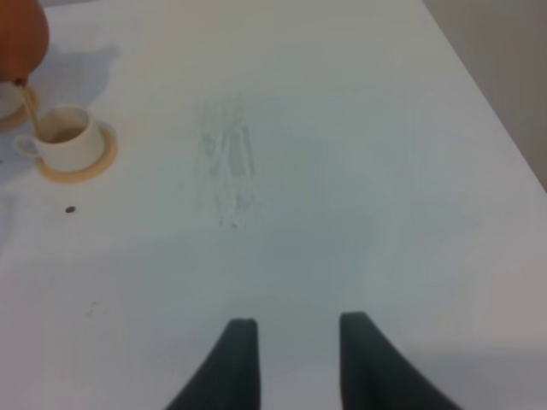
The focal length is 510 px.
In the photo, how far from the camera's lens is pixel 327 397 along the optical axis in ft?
1.129

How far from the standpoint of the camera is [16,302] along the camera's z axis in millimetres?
396

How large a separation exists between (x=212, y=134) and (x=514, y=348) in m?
0.432

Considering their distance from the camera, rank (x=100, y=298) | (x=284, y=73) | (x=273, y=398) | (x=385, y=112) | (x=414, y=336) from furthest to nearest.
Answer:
(x=284, y=73)
(x=385, y=112)
(x=100, y=298)
(x=414, y=336)
(x=273, y=398)

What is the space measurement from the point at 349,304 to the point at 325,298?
19mm

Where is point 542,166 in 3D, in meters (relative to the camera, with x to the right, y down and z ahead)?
(0.297, -0.046, 0.571)

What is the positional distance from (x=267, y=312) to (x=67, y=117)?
0.852ft

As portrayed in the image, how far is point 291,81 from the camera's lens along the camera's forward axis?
1.824ft

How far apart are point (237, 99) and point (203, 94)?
0.037m

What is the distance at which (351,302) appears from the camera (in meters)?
0.388

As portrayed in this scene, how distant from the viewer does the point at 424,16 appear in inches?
24.58

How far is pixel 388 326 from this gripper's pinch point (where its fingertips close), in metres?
0.273

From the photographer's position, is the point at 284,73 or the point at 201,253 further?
the point at 284,73

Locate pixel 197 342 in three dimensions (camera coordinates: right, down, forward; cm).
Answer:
(-5.3, 9.6, 37.1)

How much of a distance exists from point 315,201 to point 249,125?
0.116 metres

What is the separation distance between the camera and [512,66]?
583 millimetres

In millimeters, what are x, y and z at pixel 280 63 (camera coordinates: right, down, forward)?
(10, -161, 576)

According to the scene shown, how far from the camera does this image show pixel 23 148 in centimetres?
48.0

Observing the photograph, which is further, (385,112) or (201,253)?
(385,112)

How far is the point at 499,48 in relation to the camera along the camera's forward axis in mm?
593

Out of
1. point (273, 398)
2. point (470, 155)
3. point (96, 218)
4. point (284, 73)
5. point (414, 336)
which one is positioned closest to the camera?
point (273, 398)

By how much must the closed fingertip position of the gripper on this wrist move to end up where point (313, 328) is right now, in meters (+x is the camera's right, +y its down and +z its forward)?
(0.026, 0.057, 0.256)

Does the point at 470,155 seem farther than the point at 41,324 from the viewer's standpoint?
Yes

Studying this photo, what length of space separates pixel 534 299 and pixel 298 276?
6.90 inches

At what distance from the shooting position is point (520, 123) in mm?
585

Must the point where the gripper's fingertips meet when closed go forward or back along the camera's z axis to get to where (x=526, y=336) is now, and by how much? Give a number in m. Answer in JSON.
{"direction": "back", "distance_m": 0.020}

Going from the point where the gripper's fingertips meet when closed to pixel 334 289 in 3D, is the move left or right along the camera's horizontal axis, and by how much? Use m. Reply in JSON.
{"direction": "right", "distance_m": 0.044}
